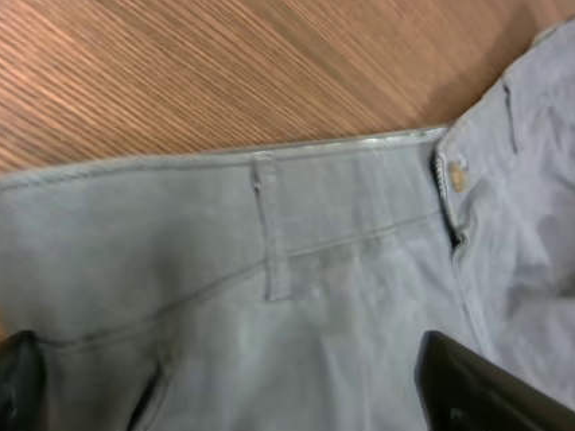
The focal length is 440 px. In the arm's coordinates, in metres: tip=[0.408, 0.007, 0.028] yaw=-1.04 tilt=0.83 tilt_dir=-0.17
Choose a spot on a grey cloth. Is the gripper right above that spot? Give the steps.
Grey cloth: at (230, 283)
Spot straight below the gripper: (158, 331)
Gap right in the picture ≈ 0.024 m
Gap up in the picture ≈ 0.014 m
Picture right, in the arm's axes = (cos(yaw), sin(yaw)) = (cos(-1.04), sin(-1.04)) = (0.506, -0.862)
Picture up, in the arm's axes = (-sin(yaw), cos(yaw)) = (0.862, 0.506)
Move = gap right × picture right + gap up × picture up = 0.024 × (0.506, -0.862) + 0.014 × (0.862, 0.506) = (0.024, -0.014) m
New position = tip + move = (0.408, 0.007) + (0.024, -0.014) = (0.432, -0.007) m
Distance to move = √(0.024² + (-0.014)²) = 0.028 m
Lined up (within 0.02 m)? 0.028 ≥ 0.02, so no
